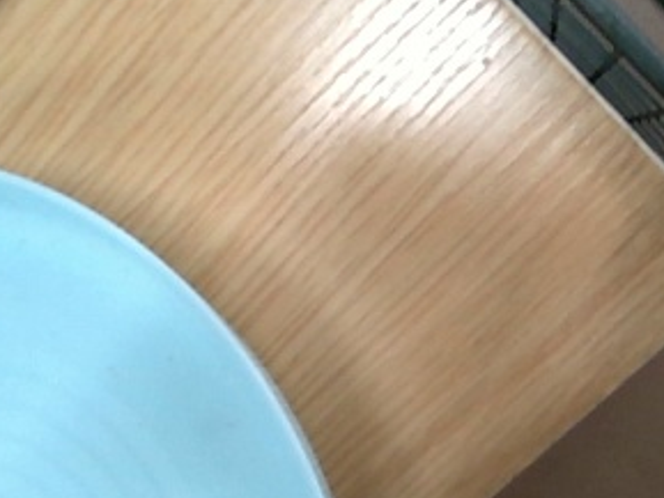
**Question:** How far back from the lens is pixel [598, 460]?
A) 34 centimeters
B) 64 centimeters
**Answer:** A

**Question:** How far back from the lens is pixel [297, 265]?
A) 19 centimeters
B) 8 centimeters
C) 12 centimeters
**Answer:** A

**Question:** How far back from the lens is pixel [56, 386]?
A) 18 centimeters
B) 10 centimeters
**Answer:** A

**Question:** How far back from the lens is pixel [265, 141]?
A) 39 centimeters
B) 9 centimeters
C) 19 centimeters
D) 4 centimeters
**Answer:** C

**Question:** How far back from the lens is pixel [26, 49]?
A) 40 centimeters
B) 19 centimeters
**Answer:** B

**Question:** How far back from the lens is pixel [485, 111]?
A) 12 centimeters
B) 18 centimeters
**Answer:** B

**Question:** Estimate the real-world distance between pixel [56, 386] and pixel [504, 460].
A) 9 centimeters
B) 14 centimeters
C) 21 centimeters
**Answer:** A

